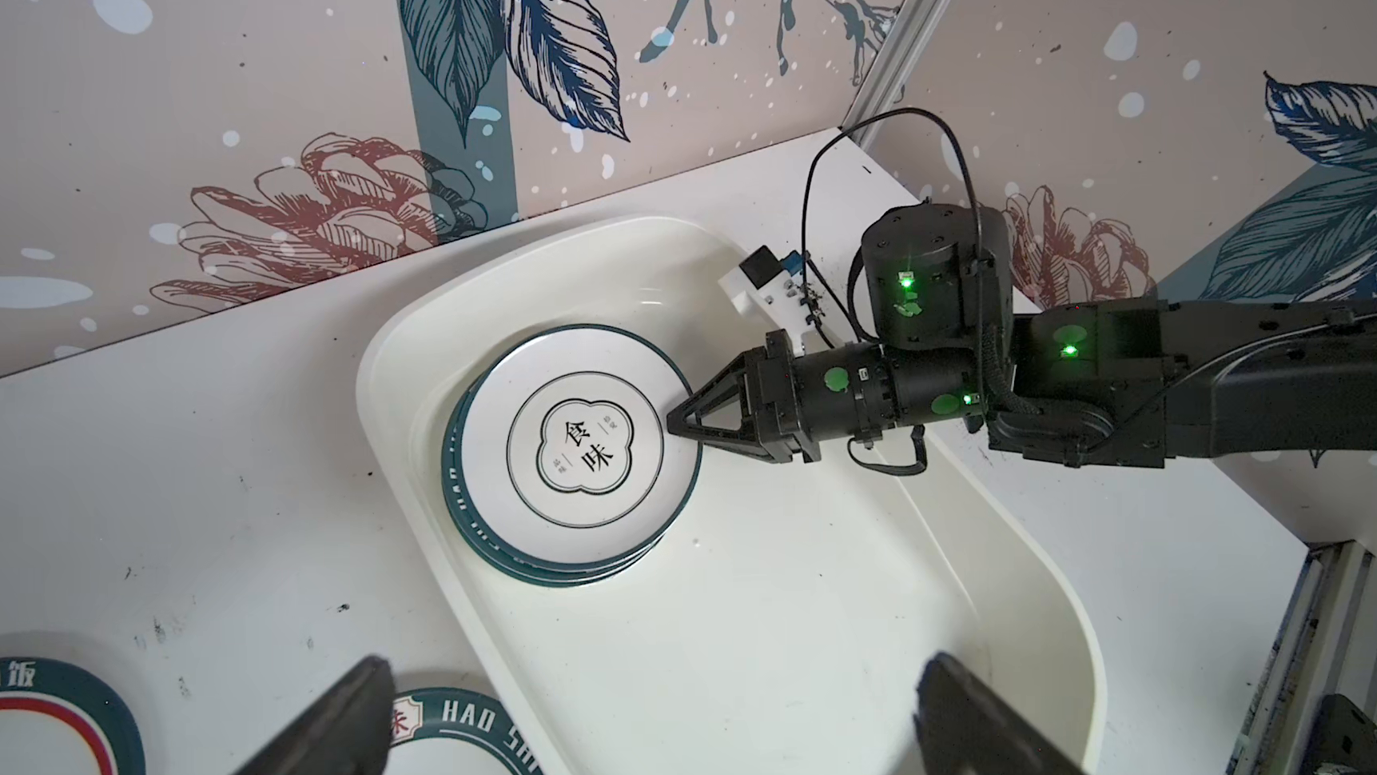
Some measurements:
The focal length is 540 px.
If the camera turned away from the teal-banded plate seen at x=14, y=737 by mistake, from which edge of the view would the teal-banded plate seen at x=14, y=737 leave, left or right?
left
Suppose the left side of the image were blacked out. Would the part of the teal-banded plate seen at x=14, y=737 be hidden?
yes
